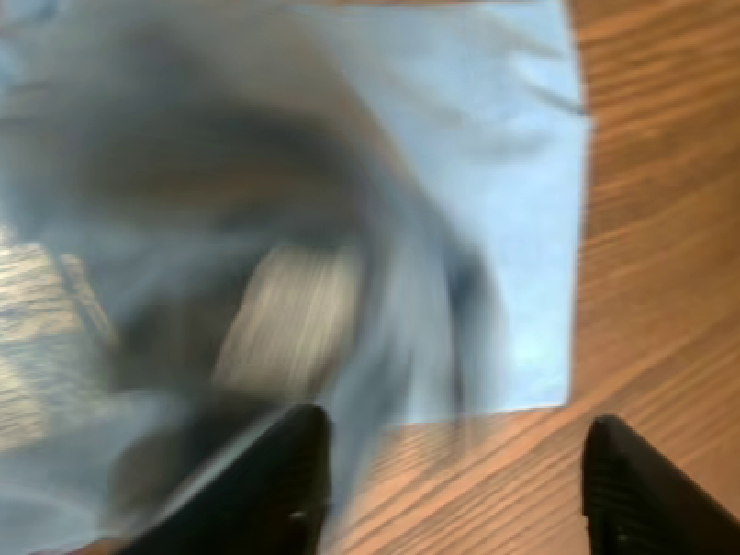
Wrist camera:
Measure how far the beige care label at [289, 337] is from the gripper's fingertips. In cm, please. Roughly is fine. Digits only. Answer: 16
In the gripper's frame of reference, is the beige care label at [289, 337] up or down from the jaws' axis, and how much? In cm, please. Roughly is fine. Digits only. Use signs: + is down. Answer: 7
